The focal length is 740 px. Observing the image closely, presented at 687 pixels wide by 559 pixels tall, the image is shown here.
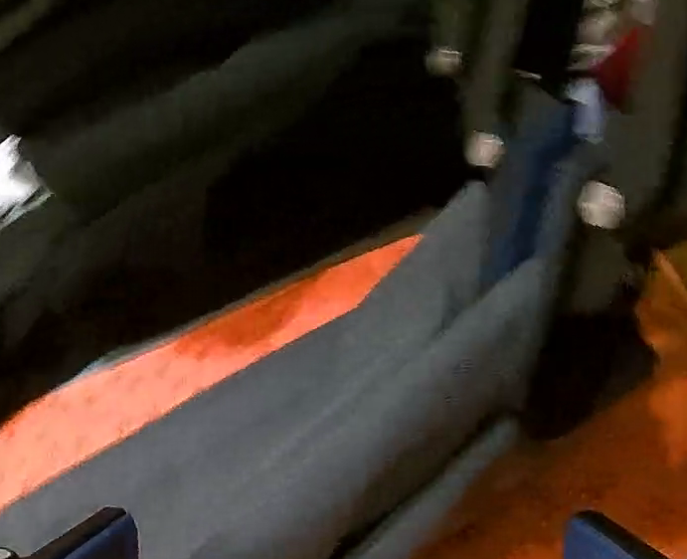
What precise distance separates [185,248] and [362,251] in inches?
3.32

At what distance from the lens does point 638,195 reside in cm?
10.5

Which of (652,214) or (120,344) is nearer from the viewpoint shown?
(652,214)

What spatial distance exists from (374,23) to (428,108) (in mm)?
45

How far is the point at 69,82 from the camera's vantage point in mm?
310

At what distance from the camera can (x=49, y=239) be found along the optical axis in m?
0.371

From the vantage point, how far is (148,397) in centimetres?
33.6

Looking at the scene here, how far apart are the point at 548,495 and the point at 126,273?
0.235 meters

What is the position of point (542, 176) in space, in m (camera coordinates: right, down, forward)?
(0.038, -0.020, 0.139)

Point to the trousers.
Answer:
[325, 431]

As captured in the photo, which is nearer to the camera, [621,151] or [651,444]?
[621,151]

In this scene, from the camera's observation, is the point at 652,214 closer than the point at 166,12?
Yes

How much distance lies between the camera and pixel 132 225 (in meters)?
0.327

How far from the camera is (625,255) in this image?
11.4 centimetres

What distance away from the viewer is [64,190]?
0.336m

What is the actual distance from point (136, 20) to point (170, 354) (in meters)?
0.159

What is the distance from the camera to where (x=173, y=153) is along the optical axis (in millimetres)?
313

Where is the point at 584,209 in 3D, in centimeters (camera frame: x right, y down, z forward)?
(3.9, -1.2, 11.9)
